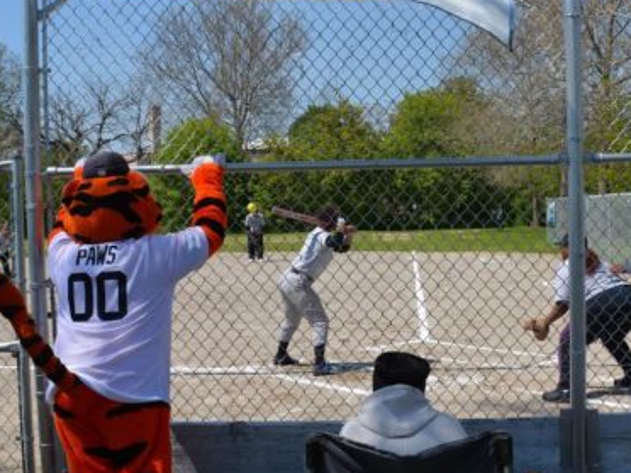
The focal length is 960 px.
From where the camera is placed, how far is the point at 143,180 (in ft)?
14.3

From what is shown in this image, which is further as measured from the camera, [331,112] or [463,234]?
[463,234]

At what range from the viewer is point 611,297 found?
7.92 m

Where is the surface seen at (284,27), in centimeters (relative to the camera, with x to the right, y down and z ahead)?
(-15, -102, 470)

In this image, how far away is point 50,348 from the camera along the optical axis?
4.18 metres

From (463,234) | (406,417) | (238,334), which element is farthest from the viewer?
(238,334)

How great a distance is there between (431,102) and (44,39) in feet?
6.16

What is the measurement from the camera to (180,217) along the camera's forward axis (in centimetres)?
550

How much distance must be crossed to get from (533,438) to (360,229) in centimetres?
233

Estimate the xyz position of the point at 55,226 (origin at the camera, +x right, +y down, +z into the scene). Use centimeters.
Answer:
(-119, -5, 454)

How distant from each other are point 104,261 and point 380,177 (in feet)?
7.48

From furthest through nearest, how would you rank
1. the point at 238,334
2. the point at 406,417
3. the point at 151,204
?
the point at 238,334
the point at 151,204
the point at 406,417

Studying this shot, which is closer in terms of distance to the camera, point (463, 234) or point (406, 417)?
point (406, 417)

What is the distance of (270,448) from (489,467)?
1554 millimetres

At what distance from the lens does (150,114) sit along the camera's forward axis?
4751 millimetres

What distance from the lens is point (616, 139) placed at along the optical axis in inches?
181

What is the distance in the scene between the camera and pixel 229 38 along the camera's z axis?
4.72 meters

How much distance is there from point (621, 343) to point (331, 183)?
305 centimetres

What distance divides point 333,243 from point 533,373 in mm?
2427

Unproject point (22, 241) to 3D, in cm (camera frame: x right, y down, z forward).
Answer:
(-139, 2, 474)

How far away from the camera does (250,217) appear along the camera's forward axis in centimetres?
627

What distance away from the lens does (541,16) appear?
4.62 meters
